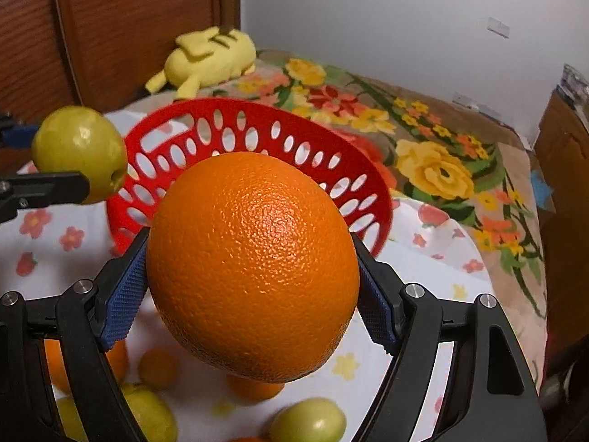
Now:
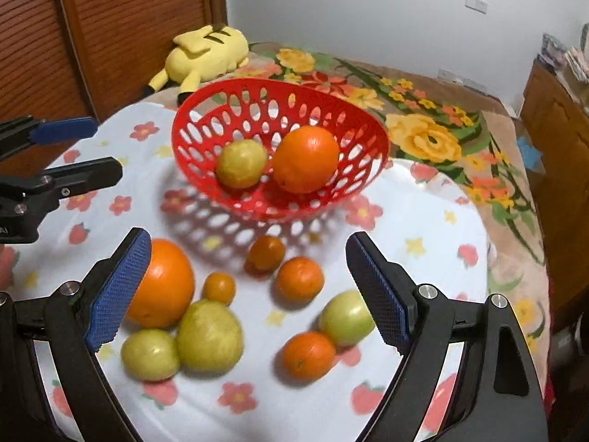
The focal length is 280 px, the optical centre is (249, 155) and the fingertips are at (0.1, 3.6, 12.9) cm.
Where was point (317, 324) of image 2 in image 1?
[268, 430]
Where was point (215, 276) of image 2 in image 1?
[152, 354]
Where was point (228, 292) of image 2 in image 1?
[168, 372]
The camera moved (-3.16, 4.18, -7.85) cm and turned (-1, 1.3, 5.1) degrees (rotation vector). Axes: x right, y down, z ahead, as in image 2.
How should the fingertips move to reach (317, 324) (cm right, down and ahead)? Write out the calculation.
In image 1: (268, 430)
Lens distortion: too large to triangulate
Depth ~ 22.9 cm
Right of the camera ~ 6.6 cm
Down from the camera ~ 16.4 cm
From the fingertips = (right, down, depth) - fingertips = (6.6, 16.4, 22.9) - (0.1, 3.6, 12.9) = (6.5, 12.8, 10.0) cm
Between the fingers? no
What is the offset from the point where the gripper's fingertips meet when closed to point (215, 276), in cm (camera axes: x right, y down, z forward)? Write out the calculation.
In image 1: (152, 354)
Lens distortion: too large to triangulate
Depth ~ 24.8 cm
Right of the camera ~ -3.2 cm
Down from the camera ~ 11.5 cm
From the fingertips = (right, down, depth) - fingertips = (-3.2, 11.5, 24.8) - (0.1, 3.6, 12.9) = (-3.3, 7.9, 11.9) cm
Between the fingers? no
